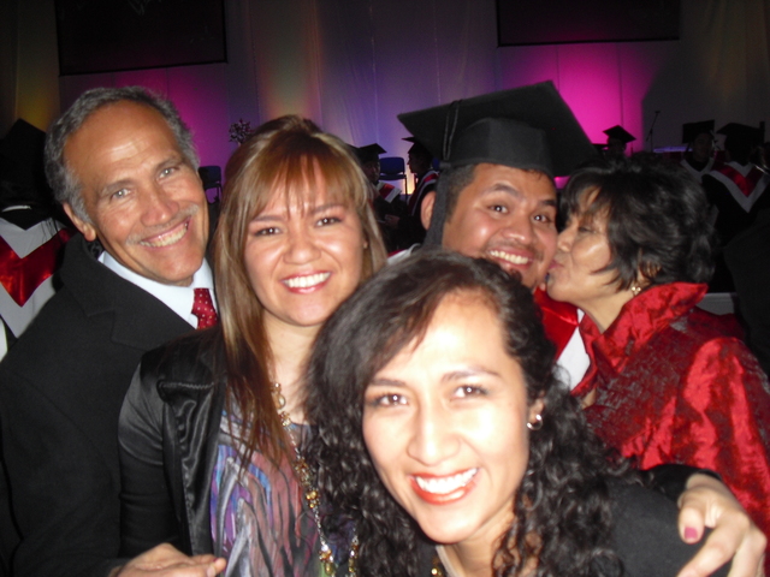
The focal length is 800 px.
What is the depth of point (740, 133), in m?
5.758
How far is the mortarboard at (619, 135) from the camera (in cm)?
802.5
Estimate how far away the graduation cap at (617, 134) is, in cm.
802.5
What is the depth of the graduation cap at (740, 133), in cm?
581.5
